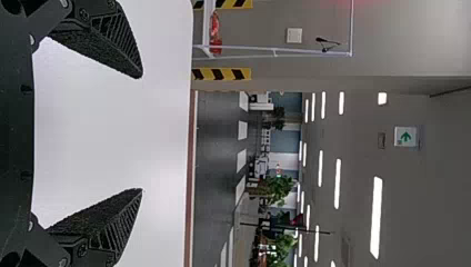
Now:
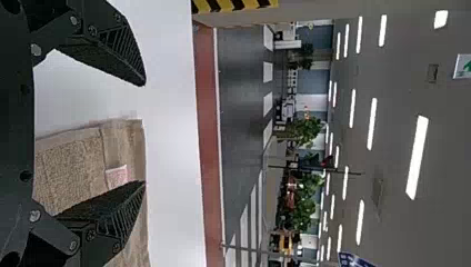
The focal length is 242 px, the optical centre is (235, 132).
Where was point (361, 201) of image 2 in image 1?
[332, 263]
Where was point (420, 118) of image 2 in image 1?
[376, 179]
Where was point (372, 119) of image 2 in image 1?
[338, 179]
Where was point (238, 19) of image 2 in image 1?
[217, 86]
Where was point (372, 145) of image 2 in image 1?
[339, 204]
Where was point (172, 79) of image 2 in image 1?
[174, 140]
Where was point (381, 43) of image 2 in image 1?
[341, 112]
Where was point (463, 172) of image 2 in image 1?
[413, 230]
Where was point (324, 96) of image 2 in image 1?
[296, 155]
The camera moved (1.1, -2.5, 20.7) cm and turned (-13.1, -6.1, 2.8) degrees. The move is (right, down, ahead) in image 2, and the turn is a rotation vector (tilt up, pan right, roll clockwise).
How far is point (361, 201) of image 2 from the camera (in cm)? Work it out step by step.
In image 1: (332, 263)
Lens distortion: small
Corrected for the turn = (332, 263) rotated by (13.1, 6.1, -2.8) degrees = (358, 198)
Parallax in x = 358 - 361 = -3 px, too small to triangulate
Depth ≈ 626.5 cm
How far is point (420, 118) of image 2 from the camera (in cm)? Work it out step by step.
In image 1: (376, 179)
Lens distortion: small
Corrected for the turn = (376, 179) rotated by (13.1, 6.1, -2.8) degrees = (411, 116)
Parallax in x = 411 - 420 = -9 px, too small to triangulate
Depth ≈ 338.9 cm
